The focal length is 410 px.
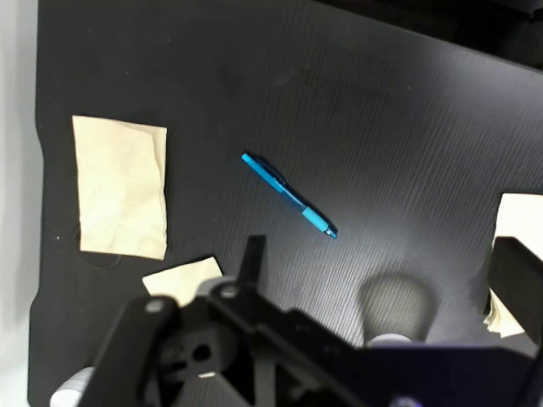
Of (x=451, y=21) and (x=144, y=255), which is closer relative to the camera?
(x=144, y=255)

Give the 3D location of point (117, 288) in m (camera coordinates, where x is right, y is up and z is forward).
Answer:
(-0.200, -0.111, 0.559)

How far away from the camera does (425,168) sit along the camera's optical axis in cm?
41.8

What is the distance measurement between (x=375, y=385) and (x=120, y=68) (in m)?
0.451

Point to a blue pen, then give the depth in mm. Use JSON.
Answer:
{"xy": [294, 199], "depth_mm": 454}

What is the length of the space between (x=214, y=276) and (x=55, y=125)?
9.87 inches

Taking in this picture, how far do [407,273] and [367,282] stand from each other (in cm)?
4.7

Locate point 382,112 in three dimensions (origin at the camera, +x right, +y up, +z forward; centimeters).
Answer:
(11.1, 9.0, 40.6)

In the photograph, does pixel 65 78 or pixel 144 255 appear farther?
pixel 144 255

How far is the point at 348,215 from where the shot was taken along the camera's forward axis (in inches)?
17.86

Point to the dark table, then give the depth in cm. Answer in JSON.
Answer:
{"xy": [415, 112], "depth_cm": 39.9}

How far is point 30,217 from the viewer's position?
0.577 m

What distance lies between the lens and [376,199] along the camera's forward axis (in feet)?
1.444

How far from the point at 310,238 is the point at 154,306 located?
0.375m

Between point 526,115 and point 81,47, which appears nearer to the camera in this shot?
point 526,115

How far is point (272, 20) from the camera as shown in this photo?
1.304 ft

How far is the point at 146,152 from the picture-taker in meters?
0.475

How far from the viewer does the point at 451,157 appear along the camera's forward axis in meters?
0.408

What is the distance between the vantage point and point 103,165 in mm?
492
